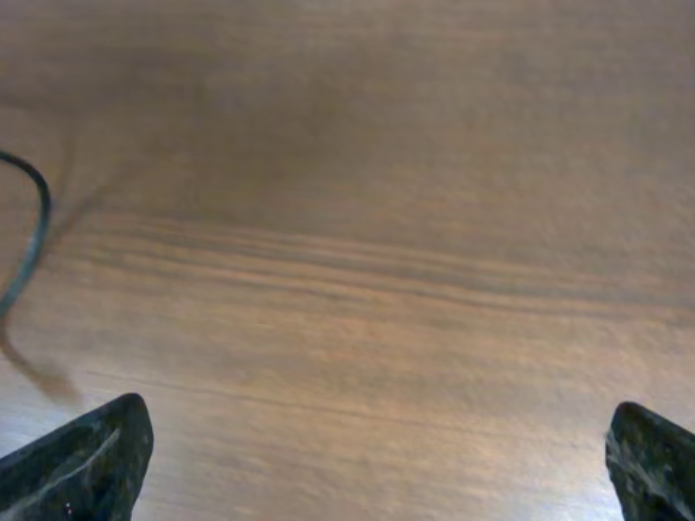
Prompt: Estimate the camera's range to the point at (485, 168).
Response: Its depth is about 289 mm.

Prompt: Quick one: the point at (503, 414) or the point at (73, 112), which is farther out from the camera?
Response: My answer is the point at (73, 112).

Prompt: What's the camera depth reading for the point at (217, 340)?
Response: Approximately 307 mm.

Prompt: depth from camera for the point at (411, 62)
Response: That's 311 mm.

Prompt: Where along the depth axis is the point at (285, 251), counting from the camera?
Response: About 308 mm.

